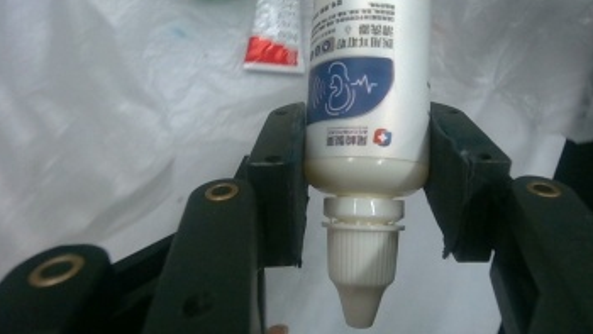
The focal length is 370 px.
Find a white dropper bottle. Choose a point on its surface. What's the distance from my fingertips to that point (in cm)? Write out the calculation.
Where the fingertips would meet: pixel (360, 142), depth: about 10.8 cm
White dropper bottle: pixel (366, 105), depth: about 9.2 cm
Ahead = object depth - fingertip depth = 9.2 - 10.8 = -1.6 cm
Right of the fingertips: about 0.1 cm
Down from the fingertips: about -0.8 cm
Distance = sqrt(ahead^2 + right^2 + down^2) = sqrt((-1.6)^2 + 0.1^2 + (-0.8)^2) = 1.8 cm
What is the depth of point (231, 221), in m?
0.066
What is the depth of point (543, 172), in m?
0.210
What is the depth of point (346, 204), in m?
0.097
